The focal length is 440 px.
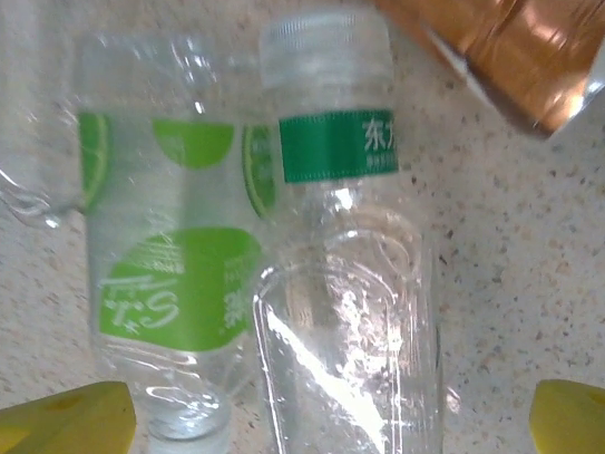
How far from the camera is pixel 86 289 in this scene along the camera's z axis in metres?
0.221

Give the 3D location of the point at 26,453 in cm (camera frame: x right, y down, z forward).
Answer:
(-4.0, 3.3, 6.3)

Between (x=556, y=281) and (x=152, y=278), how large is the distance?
0.453 ft

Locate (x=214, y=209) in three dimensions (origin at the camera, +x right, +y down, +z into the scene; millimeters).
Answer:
(-26, -5, 133)

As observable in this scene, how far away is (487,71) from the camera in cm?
10.1

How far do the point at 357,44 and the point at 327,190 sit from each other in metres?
0.040

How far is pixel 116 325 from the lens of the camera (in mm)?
146

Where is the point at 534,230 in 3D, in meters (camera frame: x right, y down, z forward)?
(0.082, 0.001, 0.150)

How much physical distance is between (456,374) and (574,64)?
0.123m

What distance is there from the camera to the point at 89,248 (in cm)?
14.5

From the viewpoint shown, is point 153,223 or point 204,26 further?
point 204,26

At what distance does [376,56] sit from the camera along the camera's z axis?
0.398 feet

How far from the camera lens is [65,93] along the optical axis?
0.205m

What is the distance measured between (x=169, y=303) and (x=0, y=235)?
0.153 metres

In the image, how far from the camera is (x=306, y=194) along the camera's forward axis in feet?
0.420

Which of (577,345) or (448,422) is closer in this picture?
(577,345)

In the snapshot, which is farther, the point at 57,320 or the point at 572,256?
the point at 57,320

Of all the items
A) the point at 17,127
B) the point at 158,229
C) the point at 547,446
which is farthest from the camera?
the point at 17,127

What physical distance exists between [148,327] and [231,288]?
30mm

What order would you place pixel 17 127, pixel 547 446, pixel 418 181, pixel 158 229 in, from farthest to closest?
pixel 17 127 → pixel 418 181 → pixel 158 229 → pixel 547 446

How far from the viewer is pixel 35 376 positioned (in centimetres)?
24.8

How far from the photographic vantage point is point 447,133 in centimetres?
15.4

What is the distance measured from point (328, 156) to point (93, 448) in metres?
0.086
